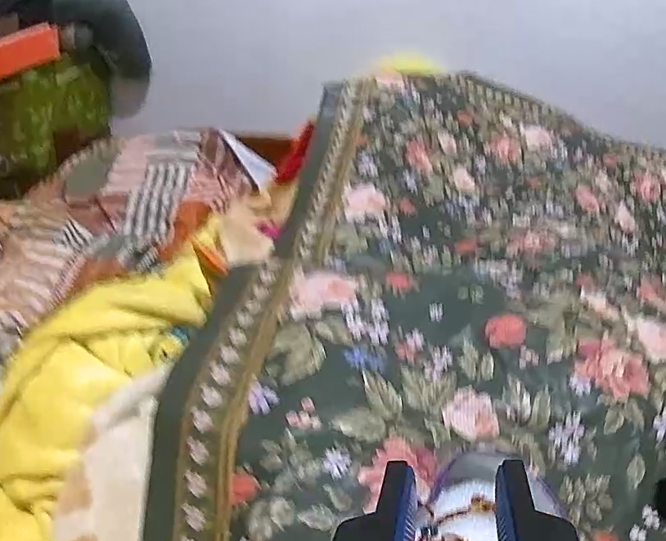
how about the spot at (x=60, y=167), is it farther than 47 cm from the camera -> yep
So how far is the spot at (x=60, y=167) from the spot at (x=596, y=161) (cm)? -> 111.7 cm
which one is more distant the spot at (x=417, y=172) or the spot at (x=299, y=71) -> the spot at (x=299, y=71)
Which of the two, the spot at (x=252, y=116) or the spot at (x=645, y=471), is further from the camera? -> the spot at (x=252, y=116)
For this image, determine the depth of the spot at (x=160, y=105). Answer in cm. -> 160.2 cm
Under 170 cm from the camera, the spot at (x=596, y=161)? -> yep
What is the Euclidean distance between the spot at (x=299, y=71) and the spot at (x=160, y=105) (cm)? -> 49.6 cm
